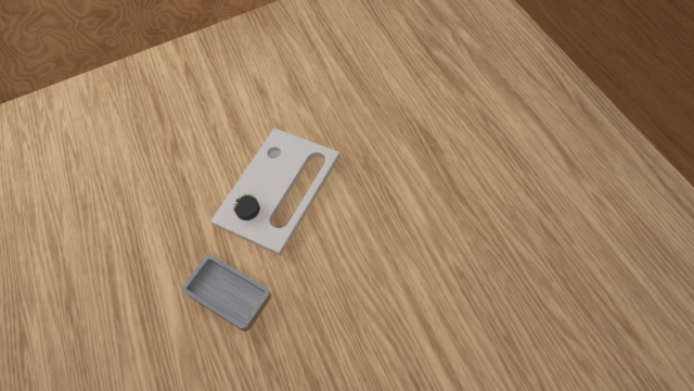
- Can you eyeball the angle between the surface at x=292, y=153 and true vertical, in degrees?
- ~90°
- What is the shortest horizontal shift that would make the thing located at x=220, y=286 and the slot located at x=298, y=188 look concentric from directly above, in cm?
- ~13.9cm
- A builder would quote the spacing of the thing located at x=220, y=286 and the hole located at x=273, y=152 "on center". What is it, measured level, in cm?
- ~17.6cm
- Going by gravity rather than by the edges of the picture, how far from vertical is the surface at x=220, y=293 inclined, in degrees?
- ~90°
